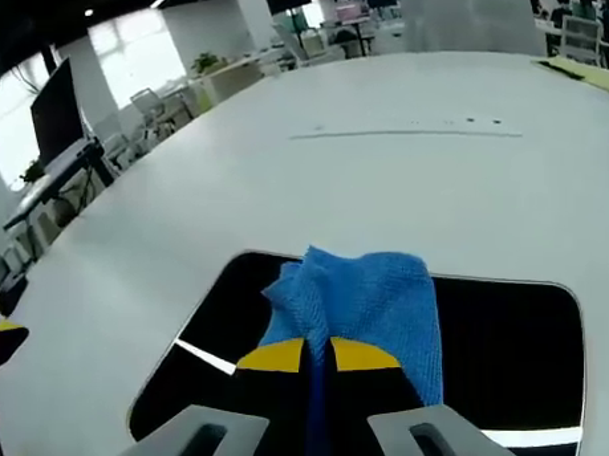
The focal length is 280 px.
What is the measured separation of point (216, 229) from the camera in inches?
9.99

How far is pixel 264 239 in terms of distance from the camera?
22.2 cm

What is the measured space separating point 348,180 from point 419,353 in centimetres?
17.8

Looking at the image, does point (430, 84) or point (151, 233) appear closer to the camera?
point (151, 233)

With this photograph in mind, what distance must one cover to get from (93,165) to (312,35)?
3904 millimetres

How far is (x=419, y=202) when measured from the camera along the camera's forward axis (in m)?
0.20

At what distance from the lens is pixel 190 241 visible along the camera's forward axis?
0.25 m

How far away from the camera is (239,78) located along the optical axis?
3.33 metres

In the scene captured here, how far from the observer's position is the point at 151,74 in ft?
12.61

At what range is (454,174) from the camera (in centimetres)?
21.3

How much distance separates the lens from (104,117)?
3.35 m

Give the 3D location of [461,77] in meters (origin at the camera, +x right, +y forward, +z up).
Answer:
(0.299, 0.413, 0.283)

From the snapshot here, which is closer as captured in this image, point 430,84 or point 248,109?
point 430,84

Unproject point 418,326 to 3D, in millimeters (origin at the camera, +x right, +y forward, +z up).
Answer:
(50, 110, -44)

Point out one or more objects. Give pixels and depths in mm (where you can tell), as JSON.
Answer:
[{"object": "cloth", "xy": [374, 305], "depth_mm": 121}, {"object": "mirror", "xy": [207, 333]}]

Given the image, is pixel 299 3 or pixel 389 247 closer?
pixel 389 247

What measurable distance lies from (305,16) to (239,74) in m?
1.23

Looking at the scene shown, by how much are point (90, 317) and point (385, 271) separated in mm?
270
